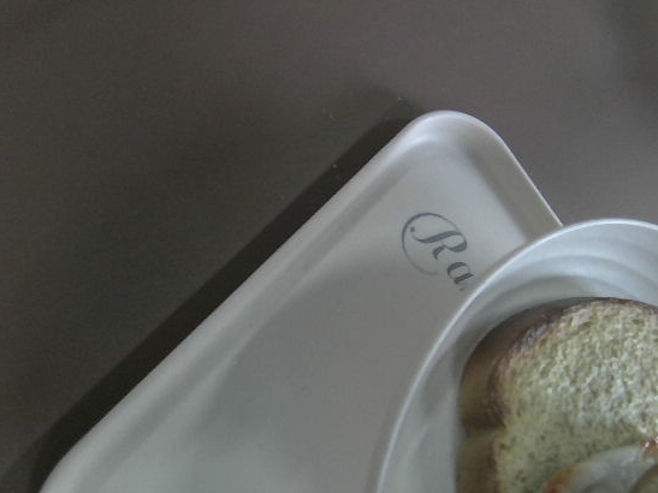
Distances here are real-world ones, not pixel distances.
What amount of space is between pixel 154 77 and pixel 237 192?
0.04 meters

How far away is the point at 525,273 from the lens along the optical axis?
0.617 ft

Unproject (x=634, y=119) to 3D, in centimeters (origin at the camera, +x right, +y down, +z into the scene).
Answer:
(16.1, -6.7, 29.9)

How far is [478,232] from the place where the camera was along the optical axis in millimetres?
235

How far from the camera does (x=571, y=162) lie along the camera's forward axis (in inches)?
10.67

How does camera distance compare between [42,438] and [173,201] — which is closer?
[42,438]

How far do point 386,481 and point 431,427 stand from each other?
22mm

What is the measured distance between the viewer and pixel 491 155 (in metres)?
0.24

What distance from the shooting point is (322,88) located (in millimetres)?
211

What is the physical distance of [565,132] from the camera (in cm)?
27.2

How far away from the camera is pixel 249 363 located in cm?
18.1

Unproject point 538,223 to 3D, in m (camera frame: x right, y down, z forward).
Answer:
(0.091, -0.010, 0.246)

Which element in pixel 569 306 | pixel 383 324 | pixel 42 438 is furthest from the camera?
pixel 383 324

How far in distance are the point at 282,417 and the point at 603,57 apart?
24.6cm

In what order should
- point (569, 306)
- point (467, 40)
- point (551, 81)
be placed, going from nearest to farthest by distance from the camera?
point (569, 306)
point (467, 40)
point (551, 81)

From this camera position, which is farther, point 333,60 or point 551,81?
point 551,81

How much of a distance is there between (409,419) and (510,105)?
0.15 meters

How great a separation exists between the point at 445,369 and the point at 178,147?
11.2 centimetres

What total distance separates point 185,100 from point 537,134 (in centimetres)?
16.2

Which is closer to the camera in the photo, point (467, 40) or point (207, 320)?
point (207, 320)

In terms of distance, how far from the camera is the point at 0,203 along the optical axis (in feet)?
0.51

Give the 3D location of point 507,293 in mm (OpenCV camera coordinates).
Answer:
(59, 16, 187)

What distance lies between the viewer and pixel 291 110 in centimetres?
20.3
